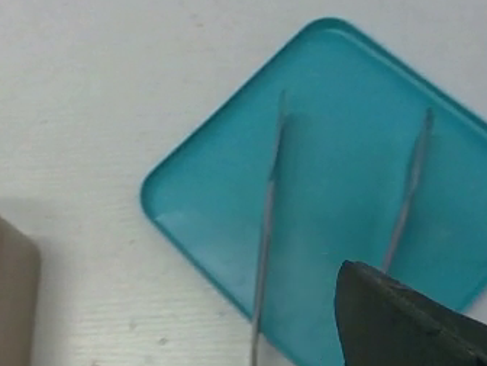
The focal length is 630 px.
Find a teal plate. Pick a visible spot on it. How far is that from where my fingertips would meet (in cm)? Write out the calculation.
Where the fingertips would meet: at (153, 272), depth ≈ 14.9 cm
Teal plate: at (361, 98), depth ≈ 40.2 cm
Ahead = object depth - fingertip depth = 40.2 - 14.9 = 25.3 cm
Right of the fingertips ≈ 12.8 cm
Down from the fingertips ≈ -8.0 cm
Straight-line distance = √(ahead² + right² + down²) = √(25.3² + 12.8² + (-8.0)²) = 29.5 cm
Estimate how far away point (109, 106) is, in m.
0.433
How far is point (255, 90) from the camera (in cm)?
41.6
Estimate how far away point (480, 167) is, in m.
0.374
